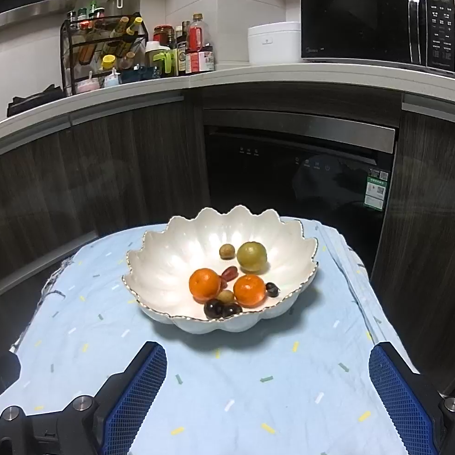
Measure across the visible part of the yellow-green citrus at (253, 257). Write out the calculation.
Actual span: about 4.7 cm
Endpoints: (236, 257), (267, 257)
Span in pixels = 267 - 236 = 31 px
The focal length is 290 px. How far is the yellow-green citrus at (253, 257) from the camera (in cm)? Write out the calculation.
Distance = focal length * actual span / span in pixels = 290 * 4.7 / 31 = 44.0 cm
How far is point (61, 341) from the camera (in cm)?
32.9
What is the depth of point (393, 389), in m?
0.085
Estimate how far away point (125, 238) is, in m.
0.567
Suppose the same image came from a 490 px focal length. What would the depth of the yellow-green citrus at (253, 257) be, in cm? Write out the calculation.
Distance = focal length * actual span / span in pixels = 490 * 4.7 / 31 = 74.3 cm
